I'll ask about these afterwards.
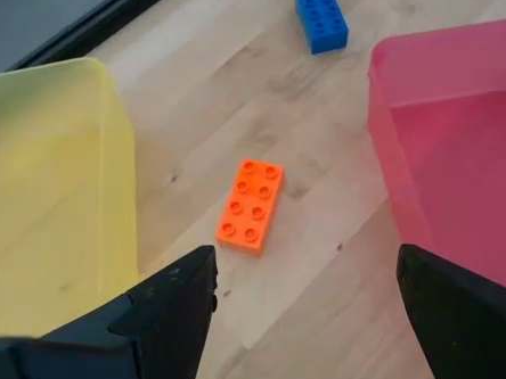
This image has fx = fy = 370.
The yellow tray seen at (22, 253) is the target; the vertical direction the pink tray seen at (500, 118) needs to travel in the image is down.
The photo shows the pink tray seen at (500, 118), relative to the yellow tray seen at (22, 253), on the right.
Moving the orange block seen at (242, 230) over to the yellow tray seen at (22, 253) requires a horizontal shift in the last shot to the left.
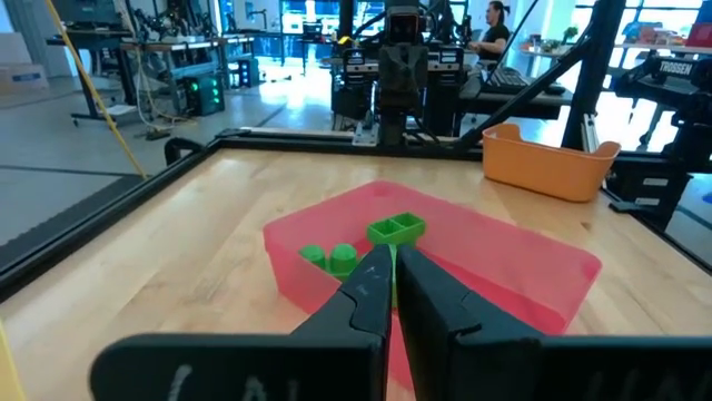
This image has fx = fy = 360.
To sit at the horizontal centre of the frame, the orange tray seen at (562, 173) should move left.
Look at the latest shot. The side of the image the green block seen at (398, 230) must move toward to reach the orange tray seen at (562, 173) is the right.
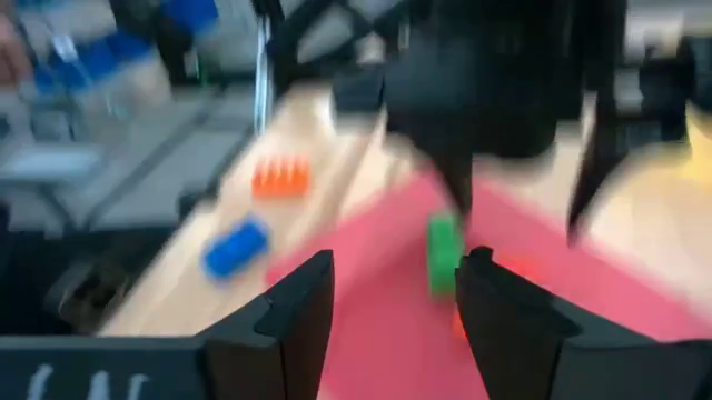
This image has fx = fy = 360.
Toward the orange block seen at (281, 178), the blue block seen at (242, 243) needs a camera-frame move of 2.3 centimetres right, 7.0 centimetres up and 7.1 centimetres forward.
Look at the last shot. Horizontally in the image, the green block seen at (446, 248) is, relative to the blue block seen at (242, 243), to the right.
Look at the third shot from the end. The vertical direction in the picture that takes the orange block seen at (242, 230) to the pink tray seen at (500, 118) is up.
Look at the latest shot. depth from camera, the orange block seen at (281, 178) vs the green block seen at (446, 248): farther
